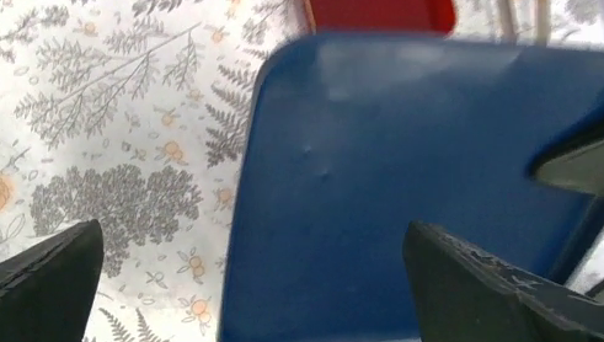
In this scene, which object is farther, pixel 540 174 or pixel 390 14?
pixel 390 14

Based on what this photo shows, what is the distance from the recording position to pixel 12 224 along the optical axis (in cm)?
37.8

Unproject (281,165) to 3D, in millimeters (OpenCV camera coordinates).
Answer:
(-8, -2, 203)

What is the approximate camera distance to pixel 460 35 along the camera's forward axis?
571mm

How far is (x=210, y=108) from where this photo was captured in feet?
1.480

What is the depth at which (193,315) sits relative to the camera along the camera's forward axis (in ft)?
1.395

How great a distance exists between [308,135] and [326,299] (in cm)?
9.8

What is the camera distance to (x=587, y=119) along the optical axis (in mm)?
238

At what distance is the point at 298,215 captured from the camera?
222mm

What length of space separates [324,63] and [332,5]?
35.0 cm

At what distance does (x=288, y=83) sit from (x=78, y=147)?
0.916 feet

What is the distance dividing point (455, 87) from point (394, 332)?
0.146 m

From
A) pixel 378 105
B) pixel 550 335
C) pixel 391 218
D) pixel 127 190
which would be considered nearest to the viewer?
pixel 550 335

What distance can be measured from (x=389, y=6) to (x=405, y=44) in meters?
0.372

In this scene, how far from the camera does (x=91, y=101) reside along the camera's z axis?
0.411 metres

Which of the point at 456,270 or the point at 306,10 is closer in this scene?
the point at 456,270

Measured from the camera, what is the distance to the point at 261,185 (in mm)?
206

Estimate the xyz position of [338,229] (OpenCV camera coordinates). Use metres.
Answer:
(0.016, 0.026, 0.234)

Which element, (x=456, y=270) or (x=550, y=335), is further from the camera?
(x=456, y=270)

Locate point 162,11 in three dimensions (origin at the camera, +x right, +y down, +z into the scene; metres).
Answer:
(-0.119, -0.136, 0.444)

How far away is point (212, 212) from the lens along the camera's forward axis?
441 mm

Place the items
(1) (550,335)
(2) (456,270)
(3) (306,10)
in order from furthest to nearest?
(3) (306,10), (2) (456,270), (1) (550,335)

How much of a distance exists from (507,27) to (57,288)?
592mm
